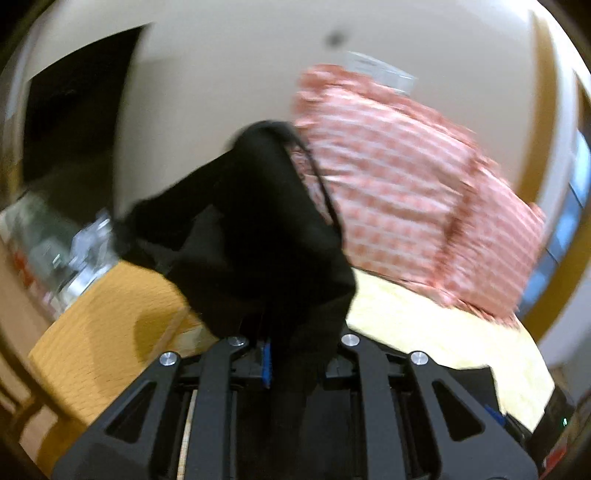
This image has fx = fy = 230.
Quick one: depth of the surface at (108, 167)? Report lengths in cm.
About 54.9 centimeters
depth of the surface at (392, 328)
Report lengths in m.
About 0.355 meters
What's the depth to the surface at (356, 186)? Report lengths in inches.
About 16.9 inches
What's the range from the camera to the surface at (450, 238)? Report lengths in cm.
About 53.2 centimeters
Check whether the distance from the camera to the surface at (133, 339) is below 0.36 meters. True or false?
True
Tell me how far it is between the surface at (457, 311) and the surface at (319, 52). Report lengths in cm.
About 73.0 centimeters
